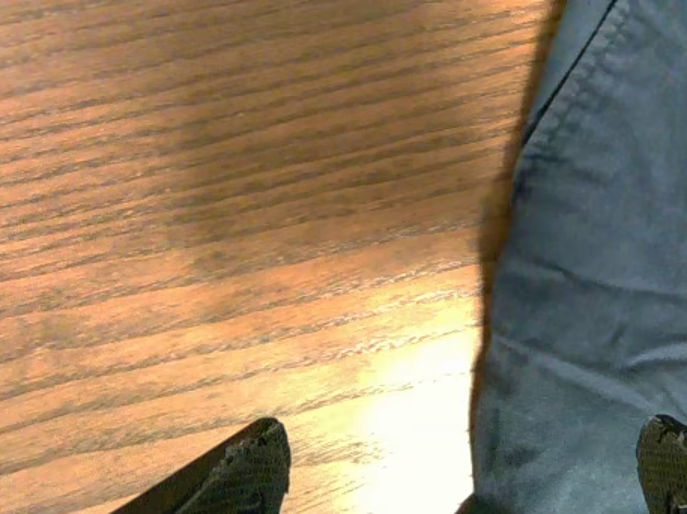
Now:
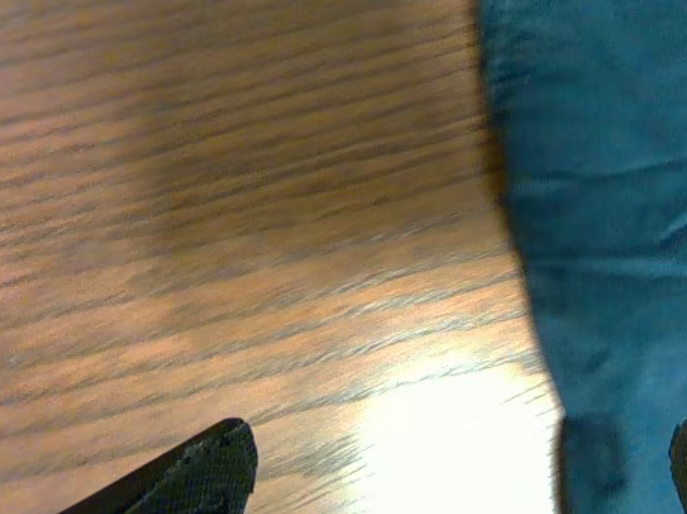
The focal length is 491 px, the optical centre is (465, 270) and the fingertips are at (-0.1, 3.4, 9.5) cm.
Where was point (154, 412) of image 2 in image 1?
[209, 394]
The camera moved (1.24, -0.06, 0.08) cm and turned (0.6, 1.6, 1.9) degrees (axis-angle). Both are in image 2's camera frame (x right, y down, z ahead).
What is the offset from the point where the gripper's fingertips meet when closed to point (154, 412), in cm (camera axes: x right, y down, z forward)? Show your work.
Same point in image 1: (209, 394)
Lens distortion: small
With the camera's turn undone = (209, 394) rotated by (-0.6, -1.6, -1.9) degrees = (195, 410)
Disparity in x = 195 − 154 = 41 px
Pixels from centre = 195 − 465 = -270 px
Depth = (focal length × move right − pixels from centre × move ahead) / disparity = (491 × 1.24 − (-270) × 0.08) / 41 = (608.84 − (-21.6)) / 41 = 630.44 / 41 = 15.4 cm
Right of the camera ≈ -9.9 cm
Down from the camera ≈ 4.5 cm
From the fingertips = (right, down, depth) − fingertips = (-9.9, 4.5, 15.4) − (-0.1, 3.4, 9.5) = (-9.8, 1.1, 5.9) cm
Would closing now pinch that exact spot? no
